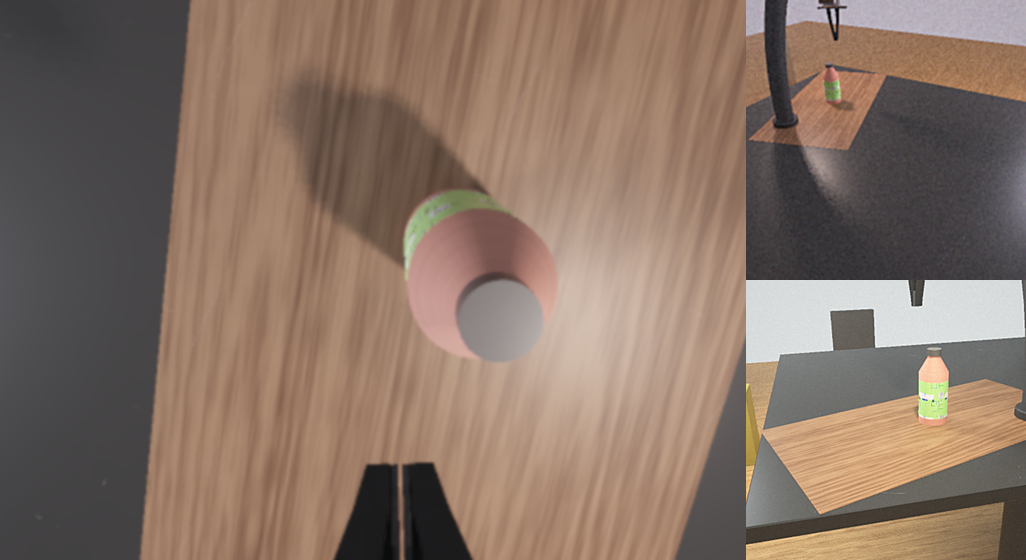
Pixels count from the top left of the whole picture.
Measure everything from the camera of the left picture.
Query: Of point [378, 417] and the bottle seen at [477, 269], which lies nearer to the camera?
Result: bottle seen at [477, 269]
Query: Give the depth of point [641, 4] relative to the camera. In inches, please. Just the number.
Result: 13.9
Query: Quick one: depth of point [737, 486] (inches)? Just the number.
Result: 16.4
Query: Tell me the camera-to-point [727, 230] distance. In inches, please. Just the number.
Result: 14.9
